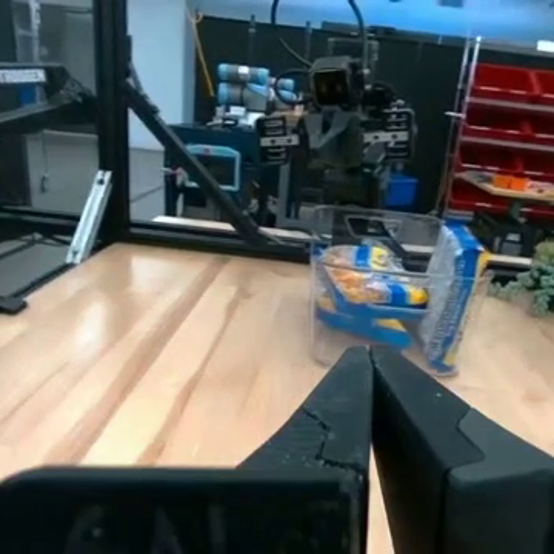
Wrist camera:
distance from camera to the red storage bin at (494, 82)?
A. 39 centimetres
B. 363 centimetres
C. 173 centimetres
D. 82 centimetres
B. 363 centimetres
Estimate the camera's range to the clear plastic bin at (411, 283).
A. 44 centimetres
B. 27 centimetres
A. 44 centimetres
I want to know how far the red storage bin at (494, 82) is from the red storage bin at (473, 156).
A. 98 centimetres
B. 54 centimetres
B. 54 centimetres
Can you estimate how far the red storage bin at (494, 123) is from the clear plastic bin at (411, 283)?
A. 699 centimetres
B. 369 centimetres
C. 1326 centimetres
B. 369 centimetres
